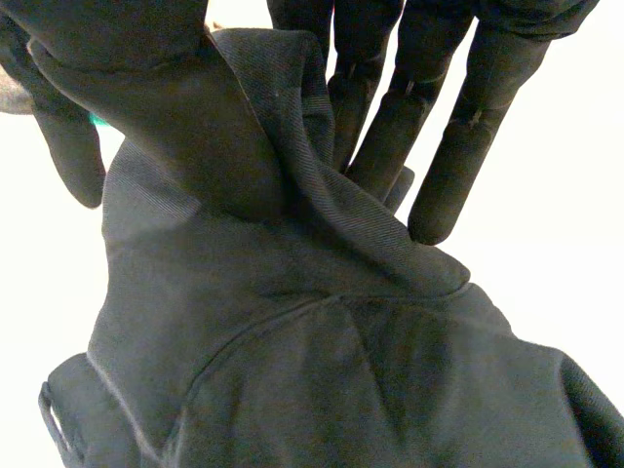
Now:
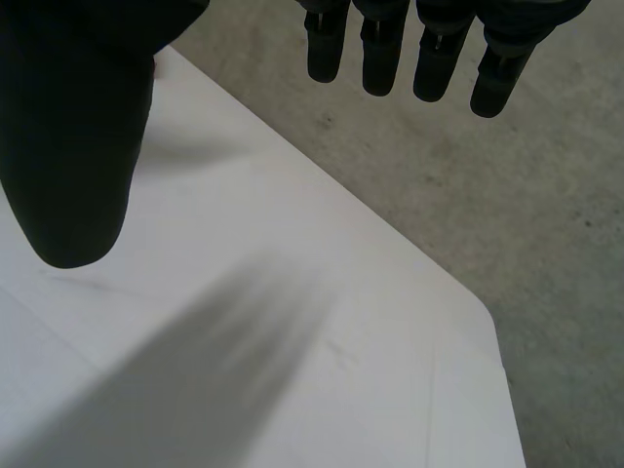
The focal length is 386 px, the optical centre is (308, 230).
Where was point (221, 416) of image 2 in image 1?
out of view
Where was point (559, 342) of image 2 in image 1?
out of view
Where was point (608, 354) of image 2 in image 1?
out of view
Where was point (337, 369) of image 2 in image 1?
out of view
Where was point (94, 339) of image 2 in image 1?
out of view
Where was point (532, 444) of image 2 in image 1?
out of view
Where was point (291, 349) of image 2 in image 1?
out of view
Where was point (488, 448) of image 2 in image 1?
out of view
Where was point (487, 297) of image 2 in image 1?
out of view
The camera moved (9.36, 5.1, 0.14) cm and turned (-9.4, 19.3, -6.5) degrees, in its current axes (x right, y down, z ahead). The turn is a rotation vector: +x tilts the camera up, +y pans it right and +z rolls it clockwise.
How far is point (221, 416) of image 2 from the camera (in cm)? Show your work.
Same point in image 1: out of view, so can't triangulate
Depth by eye ≈ 24.7 cm
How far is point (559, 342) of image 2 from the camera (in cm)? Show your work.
Same point in image 1: out of view, so can't triangulate
Depth by eye ≈ 68.1 cm
